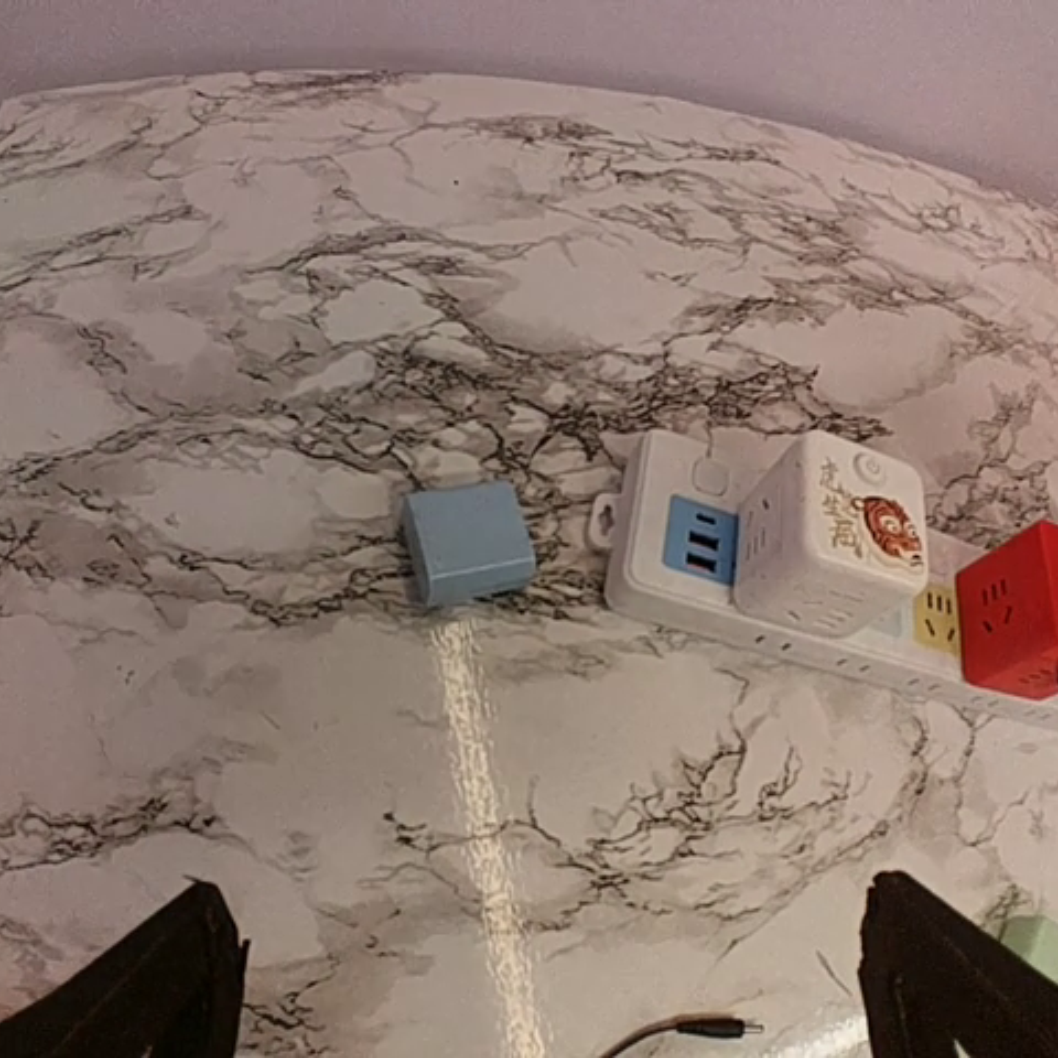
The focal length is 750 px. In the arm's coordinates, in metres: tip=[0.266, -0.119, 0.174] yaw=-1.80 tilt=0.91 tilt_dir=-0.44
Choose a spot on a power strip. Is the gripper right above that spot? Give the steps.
Power strip: pixel (904, 651)
Going straight down, the gripper lands at: (433, 902)
Offset right in the picture: about 0.197 m
Offset up in the picture: about 0.094 m
Picture right, in the arm's axes = (cos(yaw), sin(yaw)) = (cos(-1.80), sin(-1.80)) = (-0.227, -0.974)
Picture up, in the arm's axes = (-sin(yaw), cos(yaw)) = (0.974, -0.227)
Move = offset right * picture right + offset up * picture up = 0.197 * (-0.227, -0.974) + 0.094 * (0.974, -0.227) = (0.047, -0.213) m
Goal = tip + move = (0.266, -0.119) + (0.047, -0.213) = (0.313, -0.332) m
Length of the move = sqrt(0.047^2 + (-0.213)^2) = 0.218 m
Lined up (within 0.02 m)? 0.218 >= 0.02, so no
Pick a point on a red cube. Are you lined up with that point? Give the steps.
Red cube: pixel (1041, 600)
Going straight down, the gripper lands at: (433, 902)
Offset right in the picture: about 0.236 m
Offset up in the picture: about 0.099 m
Picture right, in the arm's axes = (cos(yaw), sin(yaw)) = (cos(-1.80), sin(-1.80)) = (-0.227, -0.974)
Picture up, in the arm's axes = (-sin(yaw), cos(yaw)) = (0.974, -0.227)
Move = offset right * picture right + offset up * picture up = 0.236 * (-0.227, -0.974) + 0.099 * (0.974, -0.227) = (0.043, -0.252) m
Goal = tip + move = (0.266, -0.119) + (0.043, -0.252) = (0.309, -0.371) m
Length of the move = sqrt(0.043^2 + (-0.252)^2) = 0.256 m
Lined up (within 0.02 m)? 0.256 >= 0.02, so no
